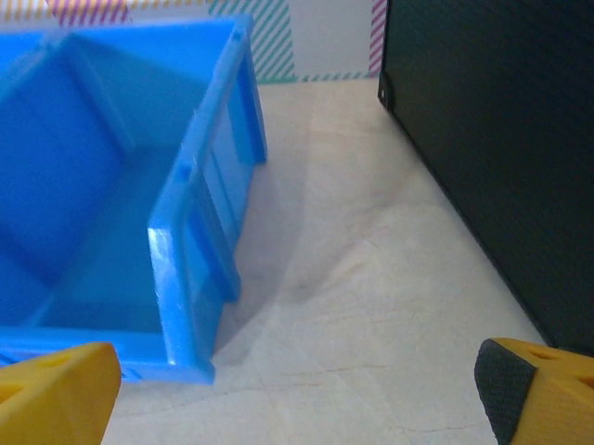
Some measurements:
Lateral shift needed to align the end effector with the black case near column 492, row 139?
Right 10.8 cm.
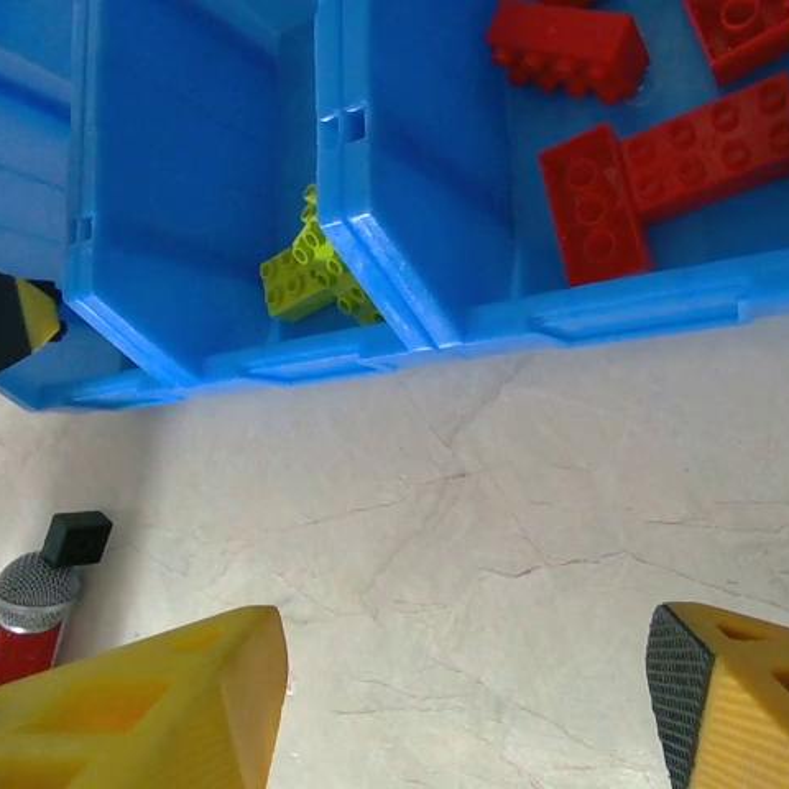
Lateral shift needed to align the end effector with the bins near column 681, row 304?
Right 7.3 cm.
